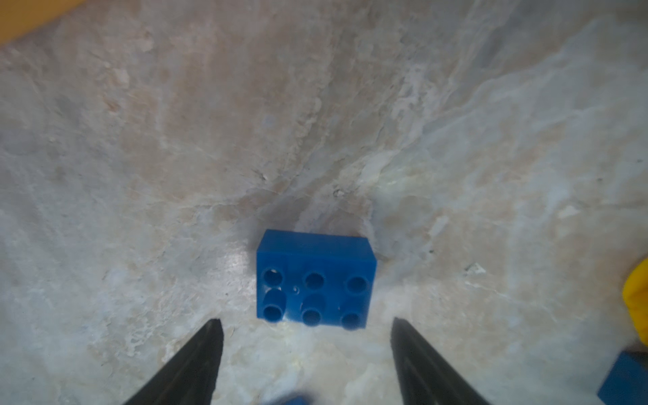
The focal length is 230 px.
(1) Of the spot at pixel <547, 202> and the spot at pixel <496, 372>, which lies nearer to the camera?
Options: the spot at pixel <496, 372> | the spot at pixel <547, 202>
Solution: the spot at pixel <547, 202>
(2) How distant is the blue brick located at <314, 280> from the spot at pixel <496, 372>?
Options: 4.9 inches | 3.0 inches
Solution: 4.9 inches
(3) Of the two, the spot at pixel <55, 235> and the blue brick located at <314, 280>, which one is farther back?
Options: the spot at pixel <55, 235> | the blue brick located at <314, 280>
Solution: the spot at pixel <55, 235>
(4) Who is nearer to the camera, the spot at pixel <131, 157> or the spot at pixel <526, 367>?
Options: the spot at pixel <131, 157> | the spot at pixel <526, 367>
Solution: the spot at pixel <131, 157>
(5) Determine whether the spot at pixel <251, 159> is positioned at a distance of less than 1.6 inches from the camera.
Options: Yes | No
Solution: No
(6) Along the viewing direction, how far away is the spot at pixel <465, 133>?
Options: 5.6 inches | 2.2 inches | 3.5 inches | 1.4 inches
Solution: 3.5 inches
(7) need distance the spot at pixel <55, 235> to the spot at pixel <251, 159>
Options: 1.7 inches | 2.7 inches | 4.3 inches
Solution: 4.3 inches
